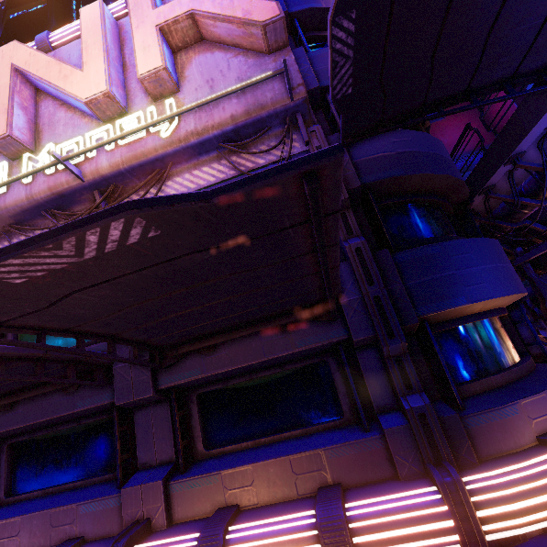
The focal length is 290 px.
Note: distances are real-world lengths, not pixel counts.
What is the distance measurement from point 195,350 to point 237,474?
2.37 meters

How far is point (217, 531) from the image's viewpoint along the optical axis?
4.47 meters

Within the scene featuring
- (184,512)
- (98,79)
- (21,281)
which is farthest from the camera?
(98,79)

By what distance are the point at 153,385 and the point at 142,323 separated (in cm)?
219

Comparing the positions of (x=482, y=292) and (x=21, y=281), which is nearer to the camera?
(x=21, y=281)

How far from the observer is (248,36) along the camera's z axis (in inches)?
251

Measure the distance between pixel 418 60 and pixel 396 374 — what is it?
5.36 metres

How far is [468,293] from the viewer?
5632mm

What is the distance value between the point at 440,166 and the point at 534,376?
482cm

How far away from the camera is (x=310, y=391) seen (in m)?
6.14

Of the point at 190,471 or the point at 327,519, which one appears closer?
the point at 327,519

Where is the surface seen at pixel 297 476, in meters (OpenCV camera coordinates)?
(0.42, 3.54, 5.14)

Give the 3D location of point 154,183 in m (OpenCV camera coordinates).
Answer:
(-2.87, -2.18, 7.01)

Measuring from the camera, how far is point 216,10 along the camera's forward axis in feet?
20.9

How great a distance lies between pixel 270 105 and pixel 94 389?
285 inches

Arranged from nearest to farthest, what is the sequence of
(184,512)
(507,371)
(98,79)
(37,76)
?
(184,512), (507,371), (98,79), (37,76)

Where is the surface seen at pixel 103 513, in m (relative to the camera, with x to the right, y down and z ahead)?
(-3.28, 4.61, 5.62)

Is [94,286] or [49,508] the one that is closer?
[94,286]

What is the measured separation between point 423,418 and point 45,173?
954cm

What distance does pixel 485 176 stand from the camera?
28.7ft

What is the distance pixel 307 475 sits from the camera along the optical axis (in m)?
5.11

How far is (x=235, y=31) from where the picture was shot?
6443 millimetres

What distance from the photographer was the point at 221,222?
2307 mm
